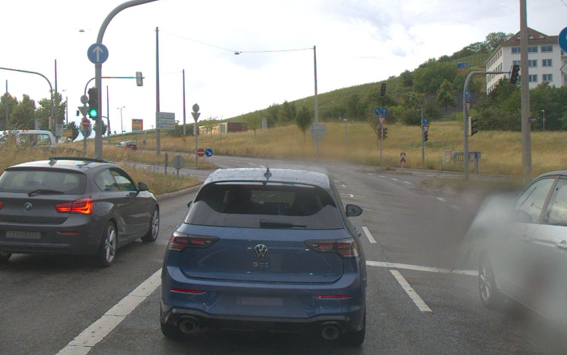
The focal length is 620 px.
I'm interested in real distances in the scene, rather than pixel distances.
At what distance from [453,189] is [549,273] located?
21429 millimetres

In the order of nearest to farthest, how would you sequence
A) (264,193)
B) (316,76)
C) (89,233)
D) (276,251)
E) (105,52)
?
1. (276,251)
2. (264,193)
3. (89,233)
4. (105,52)
5. (316,76)

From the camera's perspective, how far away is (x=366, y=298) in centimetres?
471

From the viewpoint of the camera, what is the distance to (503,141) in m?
71.3

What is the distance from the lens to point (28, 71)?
40.9 meters

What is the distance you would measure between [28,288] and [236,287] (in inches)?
151

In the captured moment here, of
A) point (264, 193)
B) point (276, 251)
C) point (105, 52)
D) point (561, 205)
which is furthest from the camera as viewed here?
point (105, 52)

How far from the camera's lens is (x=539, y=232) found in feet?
18.9

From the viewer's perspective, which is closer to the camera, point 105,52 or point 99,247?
point 99,247

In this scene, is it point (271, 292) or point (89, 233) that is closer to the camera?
point (271, 292)

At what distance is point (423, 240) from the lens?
43.1 ft

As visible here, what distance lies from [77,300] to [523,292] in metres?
4.61

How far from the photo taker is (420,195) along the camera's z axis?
1010 inches

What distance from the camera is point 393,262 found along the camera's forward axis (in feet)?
33.1

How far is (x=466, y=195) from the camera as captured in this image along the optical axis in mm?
25083

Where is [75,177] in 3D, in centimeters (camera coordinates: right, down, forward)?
(-280, 0, 836)

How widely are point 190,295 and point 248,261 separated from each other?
501mm

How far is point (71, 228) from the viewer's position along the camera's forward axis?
8.06 meters

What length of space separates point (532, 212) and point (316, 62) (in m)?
62.6

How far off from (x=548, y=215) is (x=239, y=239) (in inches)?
116

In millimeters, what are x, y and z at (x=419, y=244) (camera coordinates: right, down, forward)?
(2705, 1264, 12497)

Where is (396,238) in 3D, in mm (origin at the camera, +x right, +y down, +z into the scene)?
(2366, 1212, 13105)

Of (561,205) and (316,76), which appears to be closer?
(561,205)
